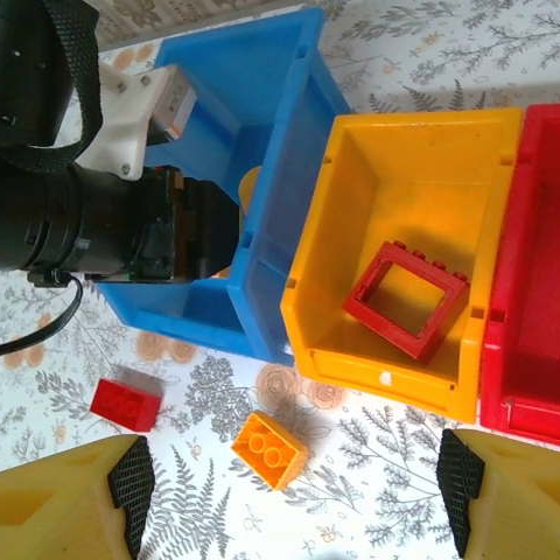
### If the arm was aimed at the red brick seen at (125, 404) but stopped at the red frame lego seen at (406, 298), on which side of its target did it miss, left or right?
right

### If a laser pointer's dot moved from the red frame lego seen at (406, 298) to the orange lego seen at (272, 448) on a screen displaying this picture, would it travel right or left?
left

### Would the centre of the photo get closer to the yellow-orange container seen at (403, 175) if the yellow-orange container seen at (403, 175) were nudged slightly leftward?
yes

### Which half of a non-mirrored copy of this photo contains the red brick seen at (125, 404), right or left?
left

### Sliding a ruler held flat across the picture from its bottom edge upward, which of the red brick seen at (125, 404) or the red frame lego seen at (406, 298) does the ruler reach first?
the red brick

